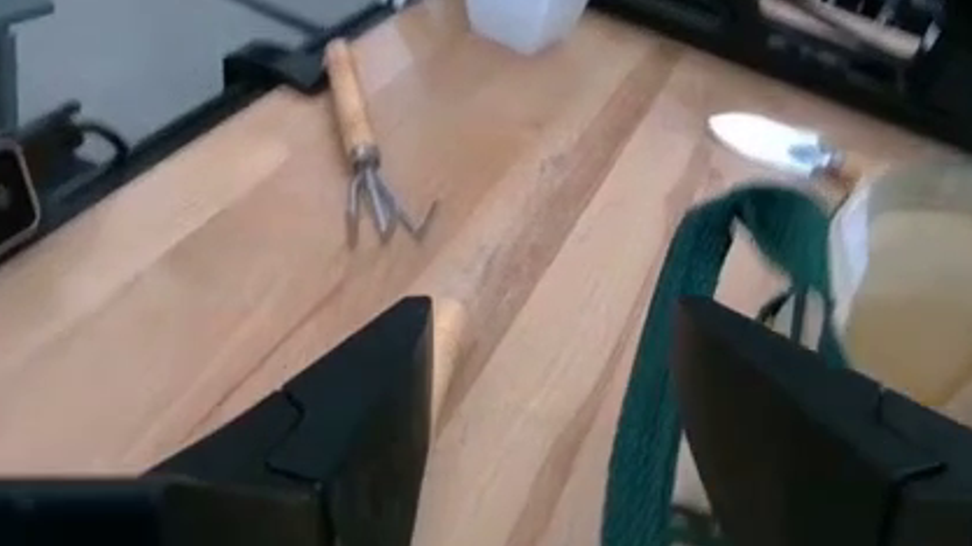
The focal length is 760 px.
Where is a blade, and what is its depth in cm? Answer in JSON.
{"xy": [770, 143], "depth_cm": 47.0}
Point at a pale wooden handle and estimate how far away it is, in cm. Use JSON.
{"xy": [451, 316], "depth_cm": 30.0}
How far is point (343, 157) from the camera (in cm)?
38.8
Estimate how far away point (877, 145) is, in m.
0.50
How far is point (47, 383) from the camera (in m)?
0.26
